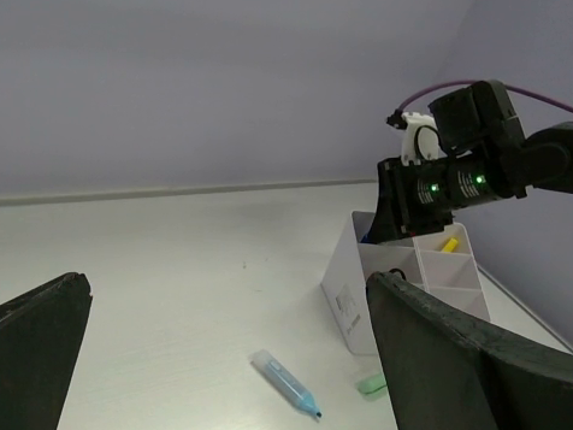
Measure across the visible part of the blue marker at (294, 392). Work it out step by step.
Real size ≈ 10.5 cm
Endpoints: (255, 352), (319, 417)
Size in pixels = √((319 − 255)² + (417 − 352)²) = 91 px
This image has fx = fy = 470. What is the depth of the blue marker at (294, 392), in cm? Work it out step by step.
Depth = focal length × real size ÷ size in pixels = 470 × 10.5 ÷ 91 = 54.2 cm
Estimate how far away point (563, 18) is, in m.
0.757
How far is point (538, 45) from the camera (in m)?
0.793
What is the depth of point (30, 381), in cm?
11.1
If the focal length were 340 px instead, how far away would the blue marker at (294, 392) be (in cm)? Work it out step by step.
Depth = focal length × real size ÷ size in pixels = 340 × 10.5 ÷ 91 = 39.2 cm
